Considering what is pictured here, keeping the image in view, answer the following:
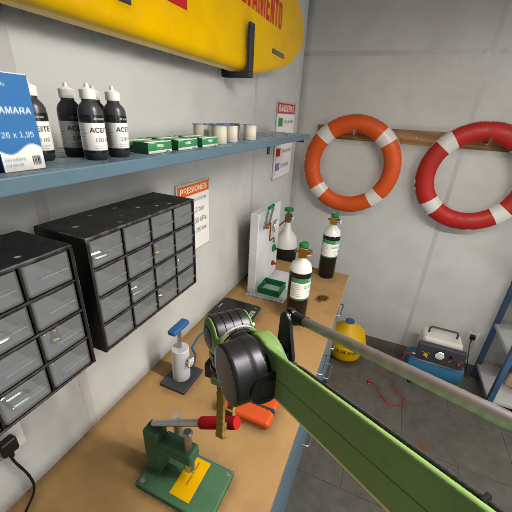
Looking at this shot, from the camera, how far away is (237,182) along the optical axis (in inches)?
63.20

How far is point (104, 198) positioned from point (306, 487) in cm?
176.4

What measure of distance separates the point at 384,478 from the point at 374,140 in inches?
85.13

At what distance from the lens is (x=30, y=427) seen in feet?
2.61

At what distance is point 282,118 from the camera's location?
6.543ft

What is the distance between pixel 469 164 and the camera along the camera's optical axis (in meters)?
2.01

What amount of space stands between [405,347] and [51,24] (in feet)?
9.49

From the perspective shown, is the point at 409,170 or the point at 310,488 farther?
the point at 409,170

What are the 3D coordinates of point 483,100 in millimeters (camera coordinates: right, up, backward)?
(1358, 928, -1868)

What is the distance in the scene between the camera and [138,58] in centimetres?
87.1

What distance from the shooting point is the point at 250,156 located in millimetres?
1686

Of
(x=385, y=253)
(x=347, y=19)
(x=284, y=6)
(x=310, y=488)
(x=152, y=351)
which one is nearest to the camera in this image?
(x=152, y=351)

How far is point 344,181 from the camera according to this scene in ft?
7.71

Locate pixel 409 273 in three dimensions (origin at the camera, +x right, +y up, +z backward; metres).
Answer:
(1.180, -0.135, -2.407)

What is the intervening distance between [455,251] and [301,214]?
1.14m

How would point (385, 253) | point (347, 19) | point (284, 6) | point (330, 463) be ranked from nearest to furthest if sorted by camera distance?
point (284, 6), point (330, 463), point (347, 19), point (385, 253)

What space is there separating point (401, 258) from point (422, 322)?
57.2cm

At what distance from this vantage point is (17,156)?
43.8cm

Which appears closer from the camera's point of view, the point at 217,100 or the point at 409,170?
the point at 217,100

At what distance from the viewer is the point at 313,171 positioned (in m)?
2.29

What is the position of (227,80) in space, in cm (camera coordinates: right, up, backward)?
(-12.0, 73.9, -131.8)

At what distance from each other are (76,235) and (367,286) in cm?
233.5

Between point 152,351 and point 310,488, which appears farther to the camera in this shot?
point 310,488
